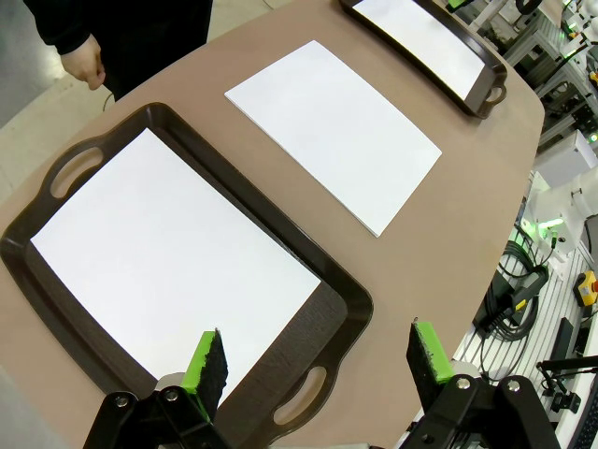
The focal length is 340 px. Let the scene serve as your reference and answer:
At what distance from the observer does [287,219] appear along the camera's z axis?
0.408 m

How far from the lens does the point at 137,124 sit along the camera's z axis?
1.258 feet

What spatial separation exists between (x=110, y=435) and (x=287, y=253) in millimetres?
335

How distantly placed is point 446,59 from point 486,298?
543 millimetres

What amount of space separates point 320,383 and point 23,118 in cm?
174.8

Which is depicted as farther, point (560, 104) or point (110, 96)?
point (560, 104)

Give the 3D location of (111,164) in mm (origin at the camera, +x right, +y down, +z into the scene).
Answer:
(-227, -79, 362)

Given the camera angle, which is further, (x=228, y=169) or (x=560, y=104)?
(x=560, y=104)

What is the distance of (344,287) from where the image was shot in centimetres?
40.5

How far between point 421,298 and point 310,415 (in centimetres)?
22.7

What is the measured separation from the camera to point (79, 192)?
13.36 inches

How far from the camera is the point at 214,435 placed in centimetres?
7.3

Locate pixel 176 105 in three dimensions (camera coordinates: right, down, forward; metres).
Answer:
(-0.167, -0.169, 0.420)

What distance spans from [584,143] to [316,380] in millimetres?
2347

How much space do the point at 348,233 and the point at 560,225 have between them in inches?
28.32

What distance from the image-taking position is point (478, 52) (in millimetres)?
700

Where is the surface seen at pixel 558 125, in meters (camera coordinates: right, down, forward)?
(1.855, -0.740, 1.836)

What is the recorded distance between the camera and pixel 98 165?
354 mm

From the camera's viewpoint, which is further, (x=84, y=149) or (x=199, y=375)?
(x=84, y=149)

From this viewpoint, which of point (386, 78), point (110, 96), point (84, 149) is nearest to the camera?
point (84, 149)

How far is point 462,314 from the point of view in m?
0.467

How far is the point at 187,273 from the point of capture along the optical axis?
35.7 cm

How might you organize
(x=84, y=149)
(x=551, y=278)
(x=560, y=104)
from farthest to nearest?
(x=560, y=104) → (x=551, y=278) → (x=84, y=149)
